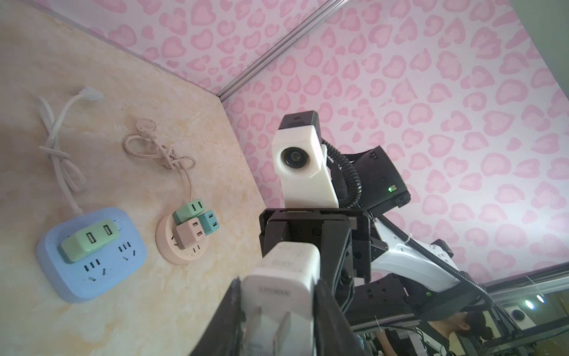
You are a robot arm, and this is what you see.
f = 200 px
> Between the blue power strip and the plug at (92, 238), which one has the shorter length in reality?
the plug
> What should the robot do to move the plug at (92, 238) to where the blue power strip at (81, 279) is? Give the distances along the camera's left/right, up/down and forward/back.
2.2 cm to the left, 5.0 cm down, 1.0 cm forward
